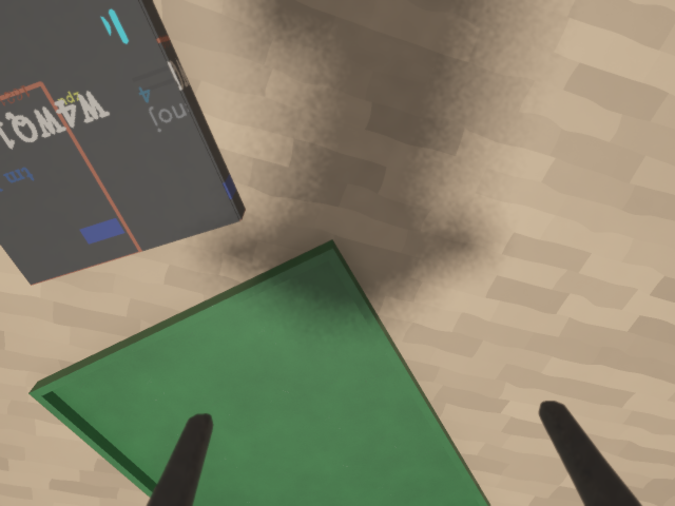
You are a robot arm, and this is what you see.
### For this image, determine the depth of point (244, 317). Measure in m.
Roughly 0.280 metres from the viewpoint.

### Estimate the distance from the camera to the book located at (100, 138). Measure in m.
0.215 metres, roughly.

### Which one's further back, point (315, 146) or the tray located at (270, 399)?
The tray located at (270, 399) lies farther out.

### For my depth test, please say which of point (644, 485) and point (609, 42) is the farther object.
Farther: point (644, 485)

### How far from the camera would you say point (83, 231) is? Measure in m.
Roughly 0.237 metres.

